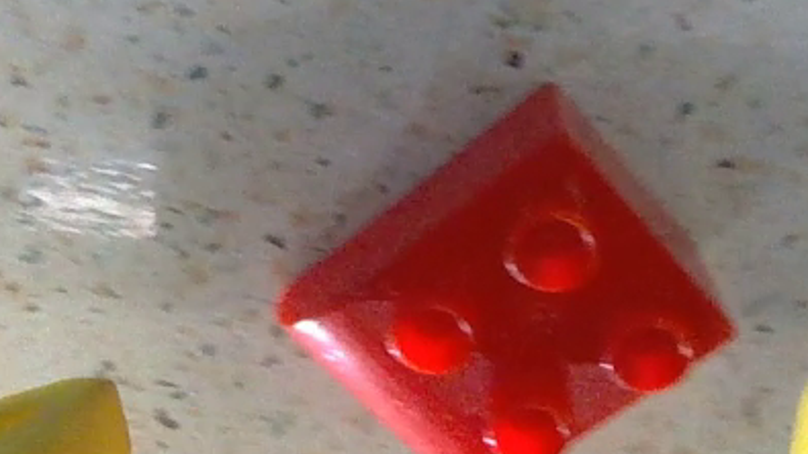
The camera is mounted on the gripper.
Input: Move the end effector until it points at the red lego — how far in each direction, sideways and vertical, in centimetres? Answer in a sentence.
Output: Translate 0.7 centimetres right and 1.9 centimetres up.
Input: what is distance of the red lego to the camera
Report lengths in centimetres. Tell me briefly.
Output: Close to 8.4 centimetres.
